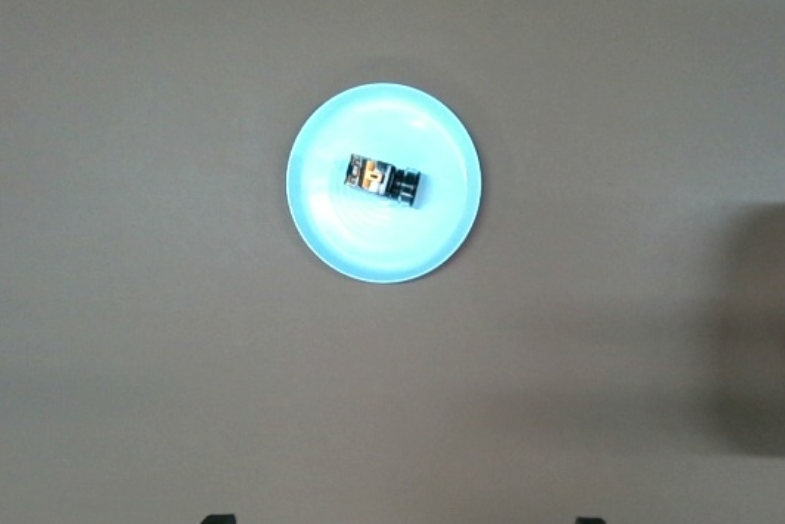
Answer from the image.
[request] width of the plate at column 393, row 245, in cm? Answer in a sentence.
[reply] The plate at column 393, row 245 measures 18.7 cm across.
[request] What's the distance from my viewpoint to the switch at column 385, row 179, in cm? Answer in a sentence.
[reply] Relative to the camera, the switch at column 385, row 179 sits at a depth of 52.0 cm.
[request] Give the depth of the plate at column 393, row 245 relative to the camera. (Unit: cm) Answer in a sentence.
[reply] The depth of the plate at column 393, row 245 is 56.3 cm.
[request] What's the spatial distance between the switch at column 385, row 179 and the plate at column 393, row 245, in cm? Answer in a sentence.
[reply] The direct distance between the switch at column 385, row 179 and the plate at column 393, row 245 works out to 6.9 cm.
